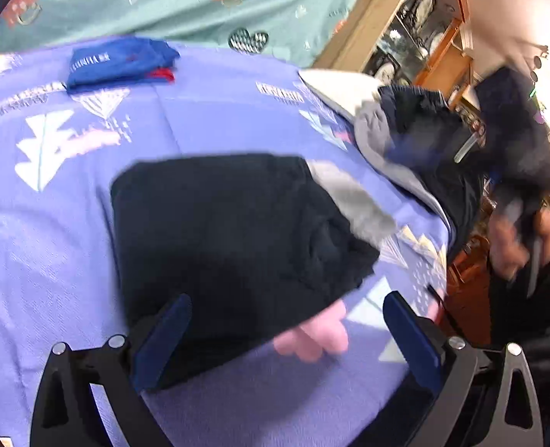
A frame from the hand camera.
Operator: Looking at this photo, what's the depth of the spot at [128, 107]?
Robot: 29.5 cm
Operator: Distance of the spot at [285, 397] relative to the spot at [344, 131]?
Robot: 68.6 cm
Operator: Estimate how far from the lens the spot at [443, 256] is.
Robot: 34.1 cm
